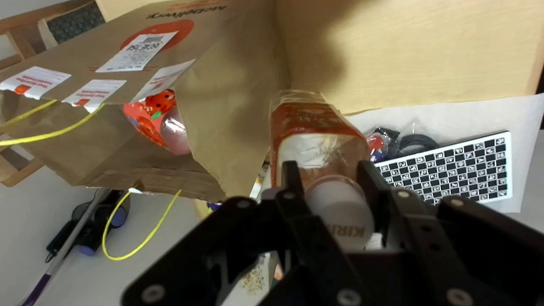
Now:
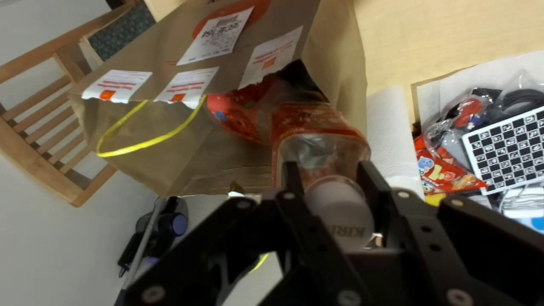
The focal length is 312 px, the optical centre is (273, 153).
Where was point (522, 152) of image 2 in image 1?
[414, 187]
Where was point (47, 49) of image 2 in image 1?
[2, 26]
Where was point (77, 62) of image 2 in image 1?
[32, 43]
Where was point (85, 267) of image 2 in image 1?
[7, 248]
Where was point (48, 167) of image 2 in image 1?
out of view
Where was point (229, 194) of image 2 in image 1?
[129, 189]
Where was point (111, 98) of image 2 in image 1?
[25, 93]
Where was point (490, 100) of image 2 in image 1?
[389, 139]
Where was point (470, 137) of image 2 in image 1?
hidden
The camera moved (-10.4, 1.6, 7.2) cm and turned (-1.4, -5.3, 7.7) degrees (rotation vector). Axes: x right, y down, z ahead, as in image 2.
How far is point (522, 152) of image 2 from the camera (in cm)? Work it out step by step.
Same point in image 1: (414, 187)
Lens distortion: small
Without the rotation = (414, 187) rotated by (1.4, 5.3, -7.7) degrees = (453, 159)
Shift in x = 453 - 522 = -69 px
Pixels from centre = 453 - 273 = 180 px
Depth = (focal length * move right - pixels from centre * move ahead) / shift = (312 * (-10.4) - 180 * 7.2) / (-69) = (-3244.8 - 1296) / (-69) = -4540.8 / (-69) = 65.8 cm
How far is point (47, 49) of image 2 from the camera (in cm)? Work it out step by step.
Same point in image 1: (2, 26)
Lens distortion: small
Without the rotation = (2, 26) rotated by (1.4, 5.3, -7.7) degrees = (33, 60)
Shift in x = 33 - 47 = -14 px
Pixels from centre = 33 - 273 = -240 px
Depth = (focal length * move right - pixels from centre * move ahead) / shift = (312 * (-10.4) - (-240) * 7.2) / (-14) = (-3244.8 - (-1728)) / (-14) = -1516.8 / (-14) = 108.3 cm
